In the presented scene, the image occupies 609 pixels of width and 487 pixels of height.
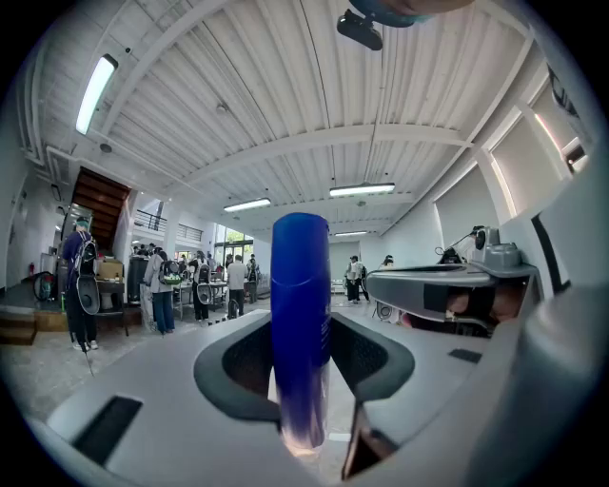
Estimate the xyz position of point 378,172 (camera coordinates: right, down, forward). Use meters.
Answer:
(1.426, -1.353, 2.397)

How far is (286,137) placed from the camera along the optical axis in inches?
66.99

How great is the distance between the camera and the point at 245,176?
252.2 cm

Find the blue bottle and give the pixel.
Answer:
(301,315)

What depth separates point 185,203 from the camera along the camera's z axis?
9.787ft

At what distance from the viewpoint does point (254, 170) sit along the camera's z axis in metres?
2.378

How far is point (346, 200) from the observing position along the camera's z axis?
132.96 inches

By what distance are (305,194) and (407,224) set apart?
3244mm

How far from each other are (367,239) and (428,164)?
351.0 centimetres

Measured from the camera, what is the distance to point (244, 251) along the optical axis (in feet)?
18.543

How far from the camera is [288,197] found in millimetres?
3431

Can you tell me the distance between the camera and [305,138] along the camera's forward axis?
1.637m

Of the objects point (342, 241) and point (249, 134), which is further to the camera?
point (342, 241)

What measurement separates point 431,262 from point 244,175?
15.465 ft

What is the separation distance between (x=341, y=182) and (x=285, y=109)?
1.781m

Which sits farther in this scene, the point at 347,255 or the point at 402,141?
the point at 347,255

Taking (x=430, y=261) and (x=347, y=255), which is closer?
(x=430, y=261)

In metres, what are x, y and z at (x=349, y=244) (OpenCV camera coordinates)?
(1.742, 0.054, 5.254)
